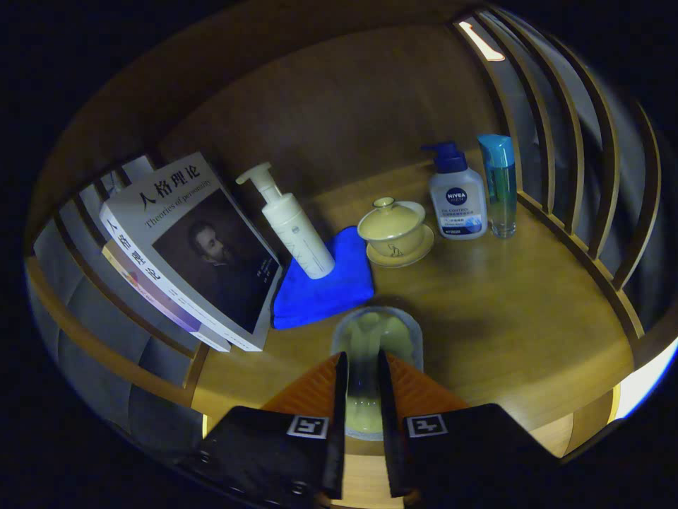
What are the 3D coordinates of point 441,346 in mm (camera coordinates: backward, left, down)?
(-174, -89, 93)

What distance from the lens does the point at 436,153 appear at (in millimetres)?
204

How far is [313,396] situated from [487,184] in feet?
0.867

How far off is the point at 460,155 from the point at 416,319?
7.82 inches

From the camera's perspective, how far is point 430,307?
0.213 meters

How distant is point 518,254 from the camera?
205mm

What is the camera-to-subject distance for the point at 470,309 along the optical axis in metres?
0.190

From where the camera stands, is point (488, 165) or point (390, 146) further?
point (390, 146)

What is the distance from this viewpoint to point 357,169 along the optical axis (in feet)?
0.985

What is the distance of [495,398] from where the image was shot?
4.42 inches

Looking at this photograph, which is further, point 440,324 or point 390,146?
point 390,146

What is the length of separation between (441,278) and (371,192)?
0.173 m

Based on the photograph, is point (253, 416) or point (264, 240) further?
point (264, 240)

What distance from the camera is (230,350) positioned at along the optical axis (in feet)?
0.919

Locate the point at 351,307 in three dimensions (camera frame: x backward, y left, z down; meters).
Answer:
(-0.254, -0.013, 0.068)

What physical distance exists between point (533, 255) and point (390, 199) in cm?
18.5

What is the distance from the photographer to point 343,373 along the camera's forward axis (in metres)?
0.111

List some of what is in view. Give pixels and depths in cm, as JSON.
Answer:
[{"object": "white pump bottle", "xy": [291, 226], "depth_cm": 25.7}, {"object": "saucer", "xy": [417, 254], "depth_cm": 25.7}, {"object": "folded blue cloth", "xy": [327, 282], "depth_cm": 27.6}, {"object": "wooden countertop", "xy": [515, 312], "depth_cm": 16.1}, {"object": "teal cap", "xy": [497, 152], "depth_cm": 16.0}]
